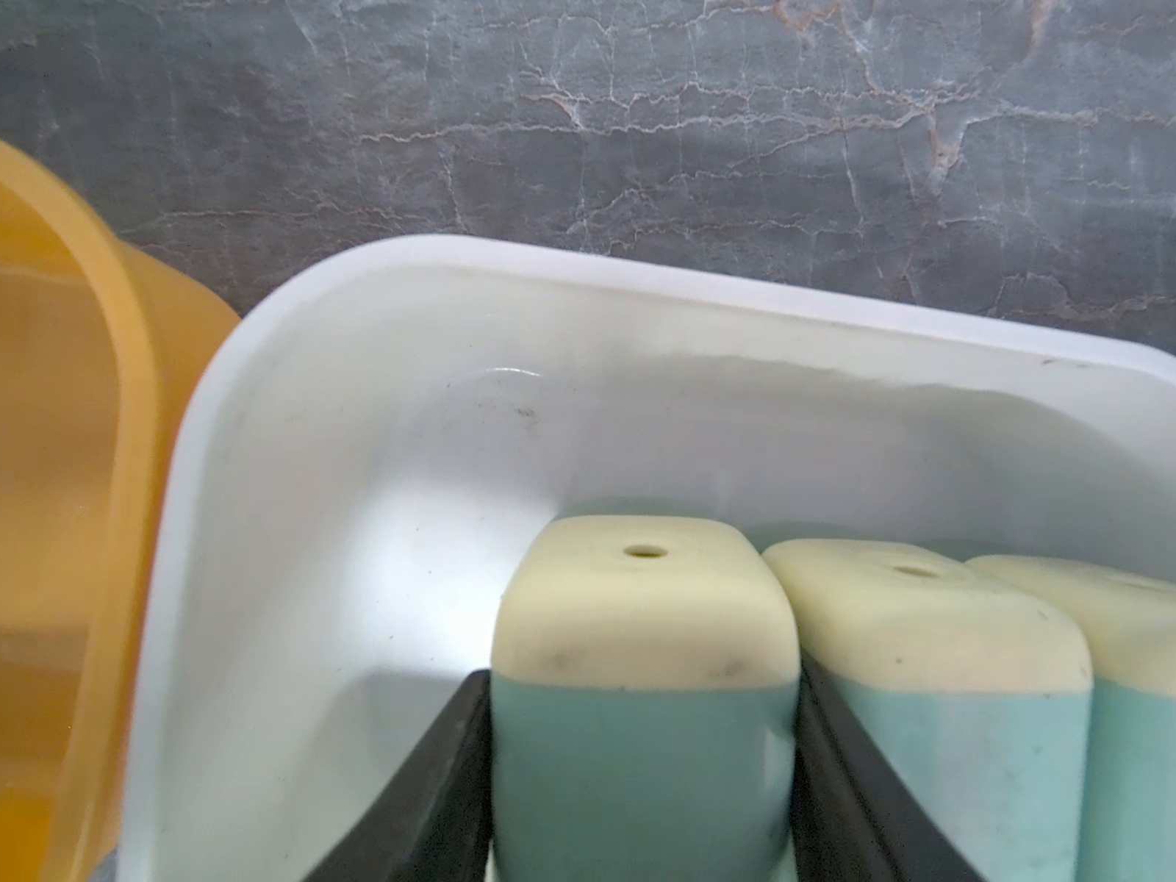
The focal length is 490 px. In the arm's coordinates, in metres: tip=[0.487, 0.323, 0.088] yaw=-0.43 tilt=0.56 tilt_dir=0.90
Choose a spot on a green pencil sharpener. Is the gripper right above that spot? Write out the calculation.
Green pencil sharpener: pixel (642, 727)
Where the gripper would land: (641, 708)
Offset right in the image: about -0.003 m
Offset up in the image: about 0.005 m (measured parallel to the ground, though from here the point appears below the landing spot)
Image right, in the arm's axes = (cos(yaw), sin(yaw)) = (cos(-0.43), sin(-0.43)) = (0.909, -0.417)
Image up, in the arm's axes = (-sin(yaw), cos(yaw)) = (0.417, 0.909)
Move = offset right * image right + offset up * image up = -0.003 * (0.909, -0.417) + 0.005 * (0.417, 0.909) = (-0.001, 0.006) m
Goal = tip + move = (0.487, 0.323) + (-0.001, 0.006) = (0.486, 0.329) m
Distance to move = sqrt((-0.001)^2 + 0.006^2) = 0.006 m
Lined up (within 0.02 m)? 0.006 < 0.02, so yes
